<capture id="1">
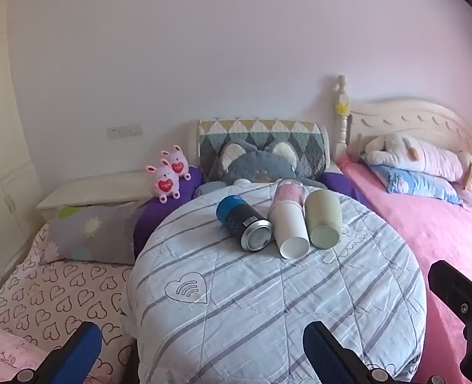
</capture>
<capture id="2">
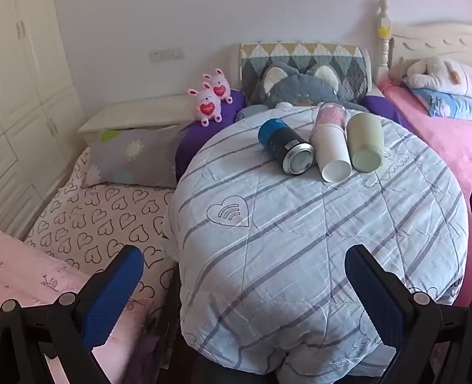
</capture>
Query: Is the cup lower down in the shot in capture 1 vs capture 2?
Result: Yes
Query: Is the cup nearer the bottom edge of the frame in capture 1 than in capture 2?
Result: Yes
